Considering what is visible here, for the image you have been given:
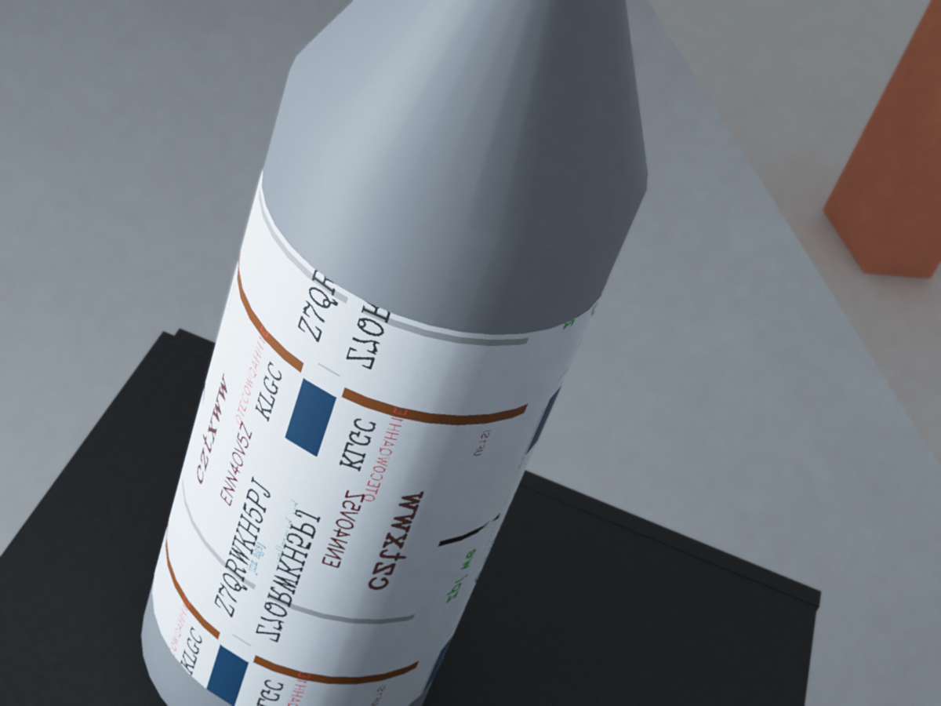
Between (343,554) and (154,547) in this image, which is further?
(154,547)

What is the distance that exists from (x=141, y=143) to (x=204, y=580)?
0.796 meters

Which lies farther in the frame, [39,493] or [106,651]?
[39,493]

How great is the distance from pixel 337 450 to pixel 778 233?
98.8 centimetres

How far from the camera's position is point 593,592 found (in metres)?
0.451

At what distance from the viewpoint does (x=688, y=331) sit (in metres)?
1.138

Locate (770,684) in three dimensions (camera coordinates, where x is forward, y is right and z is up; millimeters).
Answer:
(445, 78, -86)

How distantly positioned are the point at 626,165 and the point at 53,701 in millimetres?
177

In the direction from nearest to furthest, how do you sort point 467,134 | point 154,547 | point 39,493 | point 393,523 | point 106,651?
point 467,134 < point 393,523 < point 106,651 < point 154,547 < point 39,493

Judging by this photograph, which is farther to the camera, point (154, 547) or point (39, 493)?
point (39, 493)

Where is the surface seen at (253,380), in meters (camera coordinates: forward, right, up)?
(0.327, -0.041, -0.005)

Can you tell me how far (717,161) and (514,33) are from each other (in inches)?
41.93

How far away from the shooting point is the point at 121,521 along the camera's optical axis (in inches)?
16.60

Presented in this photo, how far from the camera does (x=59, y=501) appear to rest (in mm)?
421

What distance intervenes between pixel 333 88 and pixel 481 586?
0.596 ft

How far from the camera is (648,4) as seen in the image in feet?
4.945

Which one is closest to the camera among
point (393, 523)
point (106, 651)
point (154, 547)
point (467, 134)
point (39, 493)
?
point (467, 134)

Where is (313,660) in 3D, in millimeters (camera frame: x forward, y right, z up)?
(357, -33, -64)

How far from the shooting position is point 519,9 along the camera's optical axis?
0.925 ft

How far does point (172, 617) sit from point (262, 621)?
0.097 ft

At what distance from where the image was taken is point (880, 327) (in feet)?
7.960

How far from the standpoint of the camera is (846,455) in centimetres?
108.5

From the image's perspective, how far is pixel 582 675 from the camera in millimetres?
428
